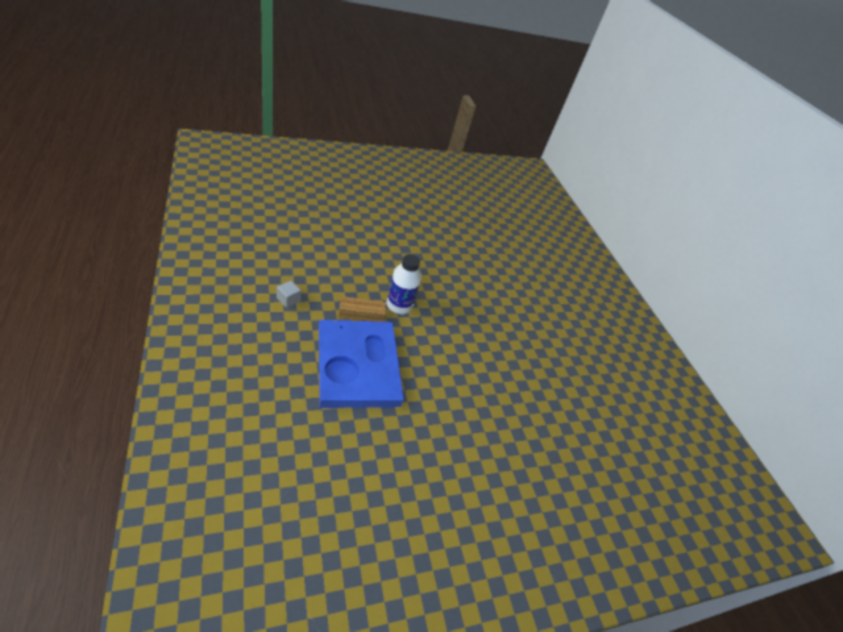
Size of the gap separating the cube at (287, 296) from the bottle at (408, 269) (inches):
6.0 inches
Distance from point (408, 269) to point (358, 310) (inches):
4.4 inches
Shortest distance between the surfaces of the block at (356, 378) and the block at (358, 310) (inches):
0.6 inches
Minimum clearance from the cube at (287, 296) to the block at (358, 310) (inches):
2.6 inches
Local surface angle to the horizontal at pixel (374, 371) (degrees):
0°
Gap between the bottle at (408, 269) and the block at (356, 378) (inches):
1.7 inches
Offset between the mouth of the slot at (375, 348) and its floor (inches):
0.4 inches
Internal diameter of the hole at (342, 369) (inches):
2.1 inches
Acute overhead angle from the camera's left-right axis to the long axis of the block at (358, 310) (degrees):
2°
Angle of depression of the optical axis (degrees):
45°
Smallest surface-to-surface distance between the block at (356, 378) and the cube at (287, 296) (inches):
2.5 inches
